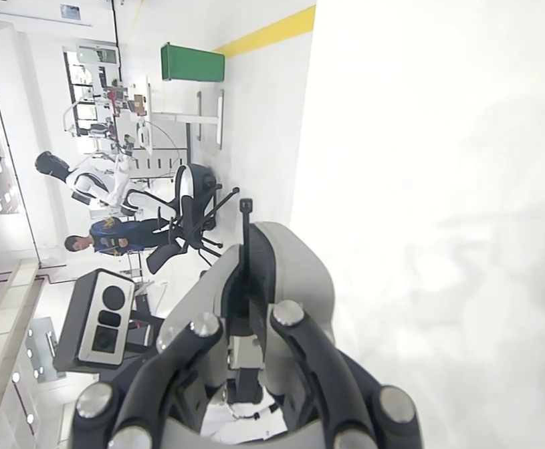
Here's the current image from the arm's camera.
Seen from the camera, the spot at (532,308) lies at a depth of two hundred thirty-two millimetres.
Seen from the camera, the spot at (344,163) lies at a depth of three hundred ninety-one millimetres.
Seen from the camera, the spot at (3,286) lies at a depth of five thousand three hundred twenty-five millimetres.
